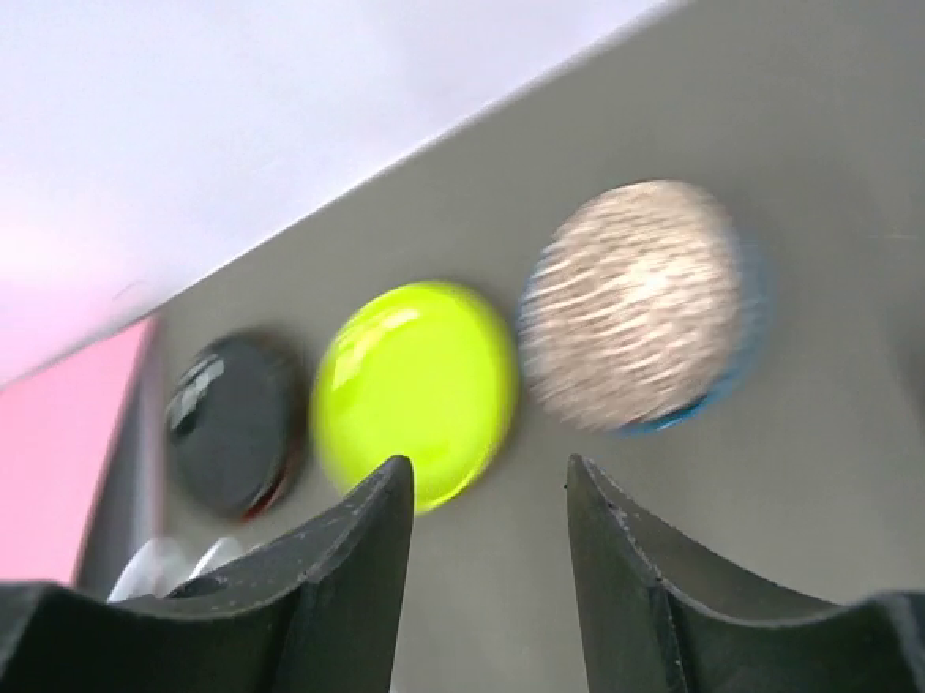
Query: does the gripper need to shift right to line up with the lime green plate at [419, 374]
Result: No.
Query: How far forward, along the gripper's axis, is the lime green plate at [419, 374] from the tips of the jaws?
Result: 20.1 cm in the pointing direction.
